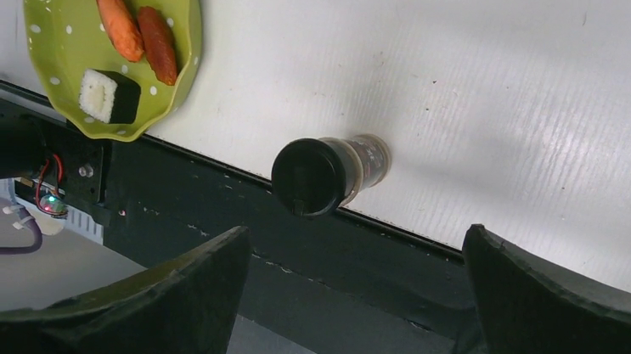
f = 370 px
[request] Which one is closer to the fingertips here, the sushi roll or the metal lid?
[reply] The metal lid.
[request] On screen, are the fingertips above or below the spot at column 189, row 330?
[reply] Above.
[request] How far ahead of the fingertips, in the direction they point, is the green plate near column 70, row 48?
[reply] 24.8 cm.
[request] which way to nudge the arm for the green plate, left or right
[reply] Left.
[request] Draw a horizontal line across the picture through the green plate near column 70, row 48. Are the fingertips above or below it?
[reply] Below.
